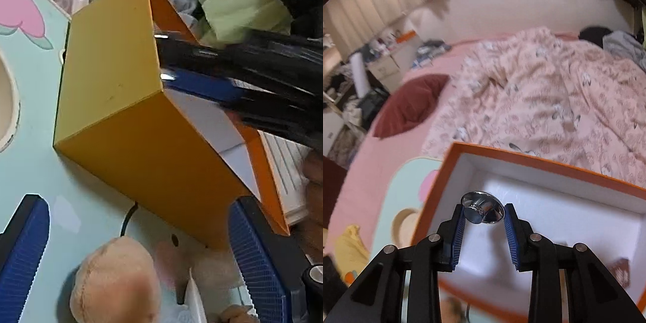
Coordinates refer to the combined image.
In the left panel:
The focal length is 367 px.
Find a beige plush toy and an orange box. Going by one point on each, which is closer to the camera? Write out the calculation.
Beige plush toy: at (117, 305), depth ~ 12.9 cm
Orange box: at (114, 73), depth ~ 19.4 cm
Compare the depths: 12.9 < 19.4
Closer to the camera: beige plush toy
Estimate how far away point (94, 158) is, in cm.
20.0
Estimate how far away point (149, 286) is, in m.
0.15
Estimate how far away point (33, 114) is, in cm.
18.8
